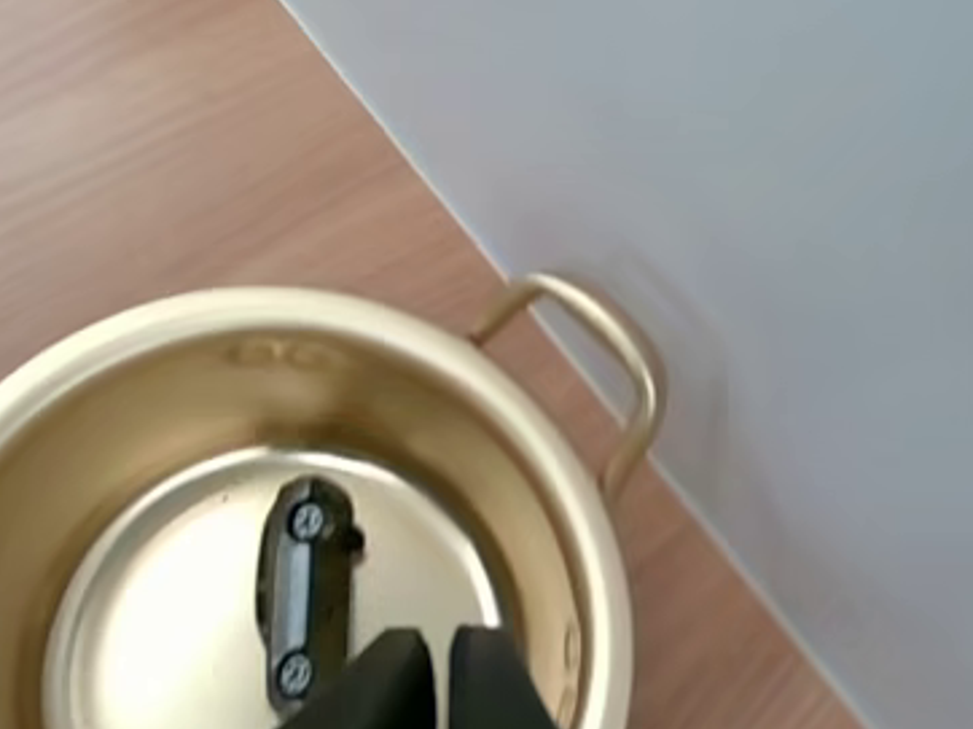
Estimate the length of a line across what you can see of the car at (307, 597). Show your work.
Actual span: about 2.6 cm
Opposite edges: (257, 591), (353, 604)
Apparent span = sqrt((353 - 257)^2 + (604 - 591)^2) = 97 px
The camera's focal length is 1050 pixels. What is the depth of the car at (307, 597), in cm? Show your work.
Depth = focal length * actual span / apparent span = 1050 * 2.6 / 97 = 28.1 cm
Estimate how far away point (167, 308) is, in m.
0.25
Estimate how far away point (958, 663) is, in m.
0.25
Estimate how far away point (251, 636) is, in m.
0.29
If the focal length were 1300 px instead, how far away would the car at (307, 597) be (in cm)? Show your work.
Depth = focal length * actual span / apparent span = 1300 * 2.6 / 97 = 34.8 cm
